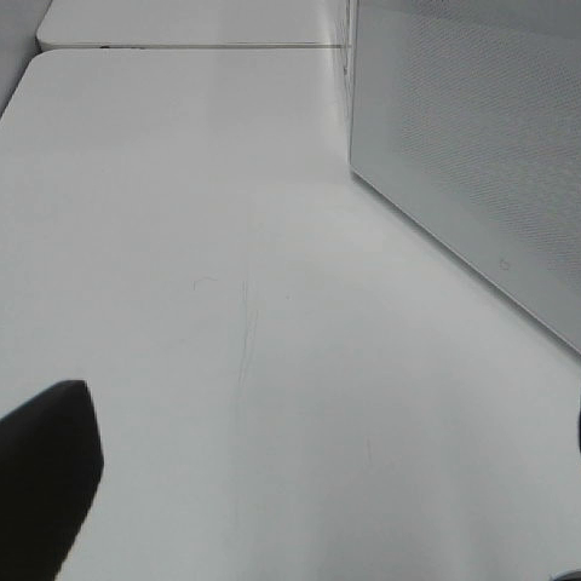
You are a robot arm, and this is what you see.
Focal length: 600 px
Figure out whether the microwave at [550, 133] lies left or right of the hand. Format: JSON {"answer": "right"}
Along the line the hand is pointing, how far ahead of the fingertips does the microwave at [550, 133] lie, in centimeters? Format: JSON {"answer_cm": 25.9}
